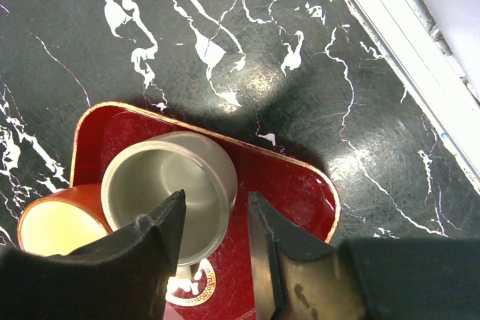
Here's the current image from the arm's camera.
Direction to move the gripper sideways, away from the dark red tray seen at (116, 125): right.
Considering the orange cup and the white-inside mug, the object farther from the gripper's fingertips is the orange cup.
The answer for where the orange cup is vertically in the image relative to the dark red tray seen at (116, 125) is down.
